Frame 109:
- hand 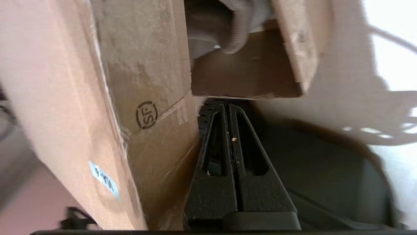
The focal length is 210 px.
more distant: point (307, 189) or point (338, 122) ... Point (338, 122).
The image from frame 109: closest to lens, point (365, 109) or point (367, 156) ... Point (365, 109).
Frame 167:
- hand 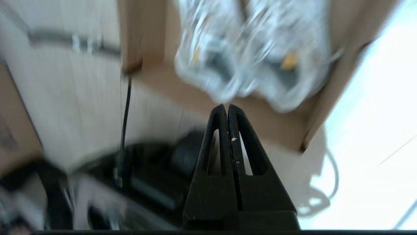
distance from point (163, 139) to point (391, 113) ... 20.1 inches.
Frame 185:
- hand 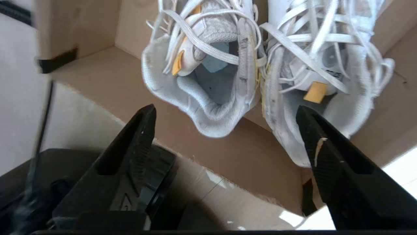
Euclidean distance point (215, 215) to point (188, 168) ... 5.3 inches.
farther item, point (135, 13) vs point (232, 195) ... Point (232, 195).
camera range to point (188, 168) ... 17.0 inches.
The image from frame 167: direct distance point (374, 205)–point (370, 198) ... 0.7 inches.
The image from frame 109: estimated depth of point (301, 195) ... 11.9 inches.
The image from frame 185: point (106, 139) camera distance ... 17.9 inches.
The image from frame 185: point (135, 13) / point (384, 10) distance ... 11.0 inches.
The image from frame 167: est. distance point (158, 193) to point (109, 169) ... 3.9 inches.
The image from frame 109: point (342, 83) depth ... 12.2 inches.
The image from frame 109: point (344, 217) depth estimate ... 11.5 inches.
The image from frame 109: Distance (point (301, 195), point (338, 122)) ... 6.4 inches.
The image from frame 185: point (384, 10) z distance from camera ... 7.9 inches.
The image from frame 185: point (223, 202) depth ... 17.6 inches.
